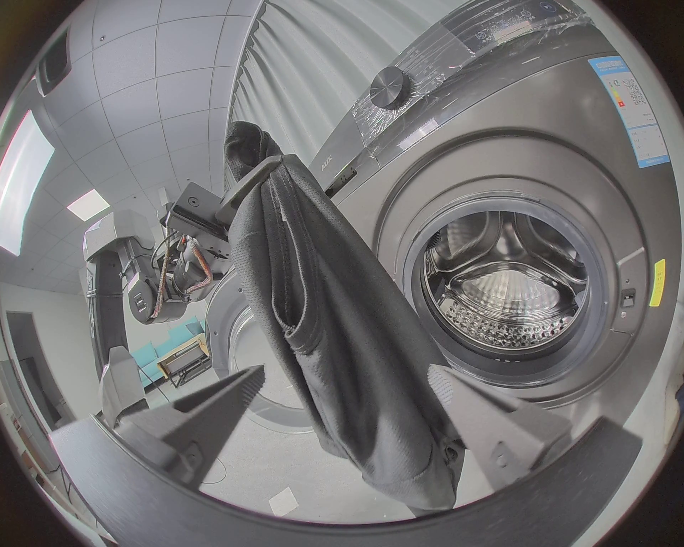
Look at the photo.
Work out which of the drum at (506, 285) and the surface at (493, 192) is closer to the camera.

the surface at (493, 192)

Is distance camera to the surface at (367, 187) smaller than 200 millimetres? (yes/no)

no

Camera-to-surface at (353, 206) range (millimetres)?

approx. 337 millimetres

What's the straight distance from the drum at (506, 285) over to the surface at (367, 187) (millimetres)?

approx. 466 millimetres

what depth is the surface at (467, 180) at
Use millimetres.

approx. 182 millimetres

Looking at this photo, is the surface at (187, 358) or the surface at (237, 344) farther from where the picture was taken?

the surface at (187, 358)

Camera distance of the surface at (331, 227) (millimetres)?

approx. 126 millimetres

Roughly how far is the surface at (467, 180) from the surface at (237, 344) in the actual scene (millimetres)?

approx. 476 millimetres

